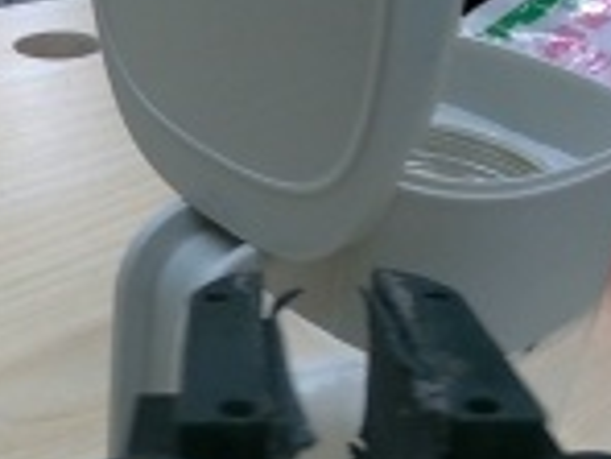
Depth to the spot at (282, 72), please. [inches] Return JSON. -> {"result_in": 5.0}
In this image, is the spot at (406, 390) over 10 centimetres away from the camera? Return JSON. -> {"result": false}
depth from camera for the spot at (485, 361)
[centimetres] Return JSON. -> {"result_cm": 8.7}
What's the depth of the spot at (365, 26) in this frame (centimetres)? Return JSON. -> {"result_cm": 11.1}
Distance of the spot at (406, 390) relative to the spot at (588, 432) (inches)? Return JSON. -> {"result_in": 7.3}
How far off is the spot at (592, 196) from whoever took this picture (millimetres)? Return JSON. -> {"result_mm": 161}
